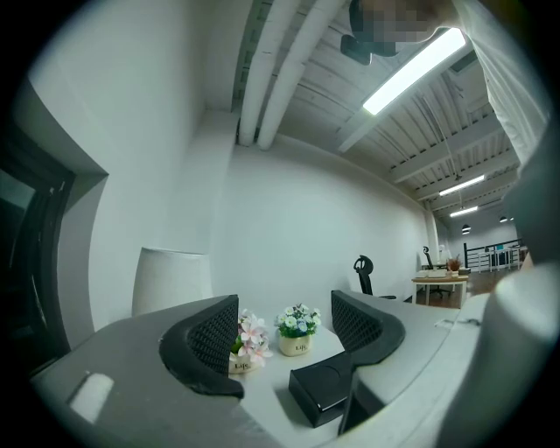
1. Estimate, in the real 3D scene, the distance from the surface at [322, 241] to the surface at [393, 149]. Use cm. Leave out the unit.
220.0
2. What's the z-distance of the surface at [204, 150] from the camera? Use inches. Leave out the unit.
39.2
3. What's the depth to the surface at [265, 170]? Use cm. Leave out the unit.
137.7
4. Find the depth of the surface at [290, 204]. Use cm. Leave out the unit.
138.9
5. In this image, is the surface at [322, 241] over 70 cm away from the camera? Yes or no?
Yes.
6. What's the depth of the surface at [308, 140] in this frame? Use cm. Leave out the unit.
155.6
